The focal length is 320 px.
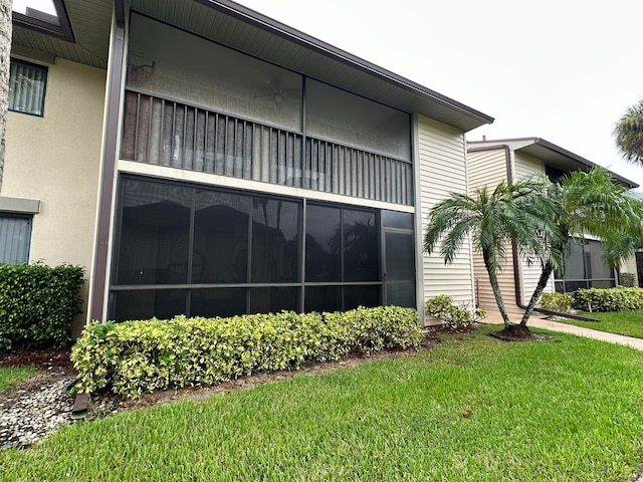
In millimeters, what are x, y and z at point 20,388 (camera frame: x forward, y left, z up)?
(3768, 3571, -1747)

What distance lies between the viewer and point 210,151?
5070mm

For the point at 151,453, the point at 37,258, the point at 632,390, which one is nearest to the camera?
the point at 151,453

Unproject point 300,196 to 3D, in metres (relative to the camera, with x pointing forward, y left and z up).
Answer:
(5.70, 0.37, 0.80)

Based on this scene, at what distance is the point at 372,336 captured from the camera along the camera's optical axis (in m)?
5.25

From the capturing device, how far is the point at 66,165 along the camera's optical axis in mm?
5793

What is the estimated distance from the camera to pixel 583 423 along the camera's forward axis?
9.59ft

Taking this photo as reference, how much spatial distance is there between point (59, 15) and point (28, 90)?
173 cm

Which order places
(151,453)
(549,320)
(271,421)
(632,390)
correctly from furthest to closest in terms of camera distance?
(549,320), (632,390), (271,421), (151,453)

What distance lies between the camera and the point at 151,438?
8.65 ft

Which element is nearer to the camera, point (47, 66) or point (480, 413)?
point (480, 413)

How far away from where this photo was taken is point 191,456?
94.1 inches

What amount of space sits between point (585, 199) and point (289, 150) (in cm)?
565

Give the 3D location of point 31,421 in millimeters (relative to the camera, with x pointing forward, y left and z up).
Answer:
(3023, 2760, -1717)

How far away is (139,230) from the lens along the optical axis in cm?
438

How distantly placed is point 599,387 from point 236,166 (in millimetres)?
5779

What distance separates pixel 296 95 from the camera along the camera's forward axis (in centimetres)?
606

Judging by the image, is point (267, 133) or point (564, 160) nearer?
point (267, 133)

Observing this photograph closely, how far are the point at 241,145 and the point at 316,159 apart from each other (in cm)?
147

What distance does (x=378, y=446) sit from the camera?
101 inches

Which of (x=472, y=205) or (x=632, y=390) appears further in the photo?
(x=472, y=205)

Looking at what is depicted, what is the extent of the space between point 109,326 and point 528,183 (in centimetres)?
737

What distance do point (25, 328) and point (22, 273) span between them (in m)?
0.86
